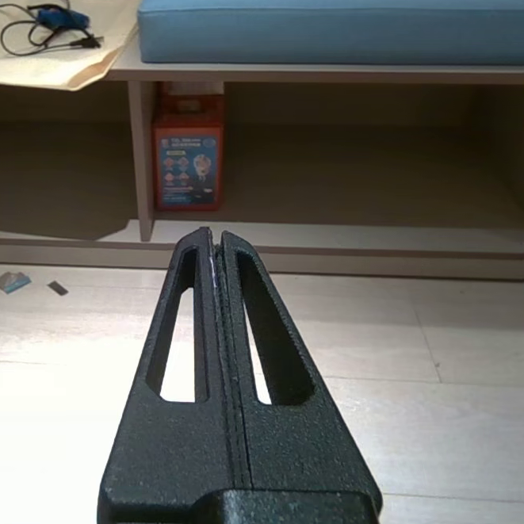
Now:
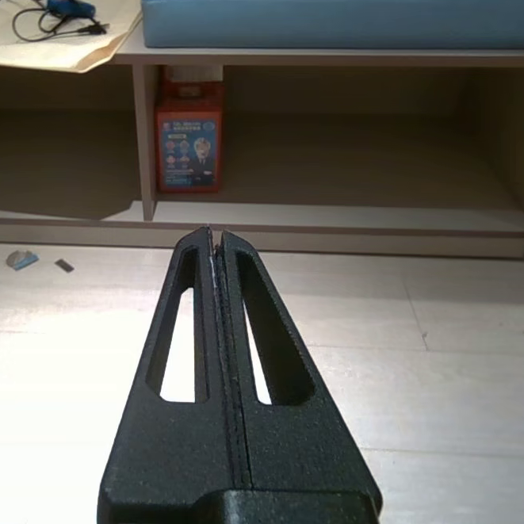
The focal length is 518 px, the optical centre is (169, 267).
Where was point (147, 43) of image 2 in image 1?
[143, 58]
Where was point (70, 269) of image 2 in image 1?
[64, 292]
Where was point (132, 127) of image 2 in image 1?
[129, 139]
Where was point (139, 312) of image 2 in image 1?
[135, 339]
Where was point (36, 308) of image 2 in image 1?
[27, 335]
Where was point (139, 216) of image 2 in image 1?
[136, 236]
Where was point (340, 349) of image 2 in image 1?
[348, 380]
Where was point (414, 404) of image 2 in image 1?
[428, 442]
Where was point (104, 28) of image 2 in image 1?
[98, 41]
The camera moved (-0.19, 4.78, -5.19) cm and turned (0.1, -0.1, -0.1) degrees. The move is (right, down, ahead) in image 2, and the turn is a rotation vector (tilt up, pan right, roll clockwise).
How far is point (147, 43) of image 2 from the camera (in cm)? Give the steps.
In image 1: (143, 58)
Lens distortion: small
Without the rotation = (143, 58) rotated by (-0.1, 0.1, 0.1) degrees = (144, 59)
Shift in y = 59 - 43 = 16 px
Pixels from centre = 59 - 267 = -208 px
Depth = (focal length * move down - pixels from centre * move ahead) / shift = (518 * 4.78 - (-208) * (-5.19)) / 16 = (2476.04 - 1079.52) / 16 = 1396.52 / 16 = 87.3 cm
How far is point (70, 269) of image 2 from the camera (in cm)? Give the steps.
In image 1: (64, 292)
Lens distortion: small
Without the rotation = (64, 292) rotated by (-0.1, 0.1, 0.1) degrees = (65, 293)
Shift in y = 293 - 269 = 24 px
Pixels from centre = 293 - 267 = 26 px
Depth = (focal length * move down - pixels from centre * move ahead) / shift = (518 * 4.78 - 26 * (-5.19)) / 24 = (2476.04 - (-134.94)) / 24 = 2610.98 / 24 = 108.8 cm
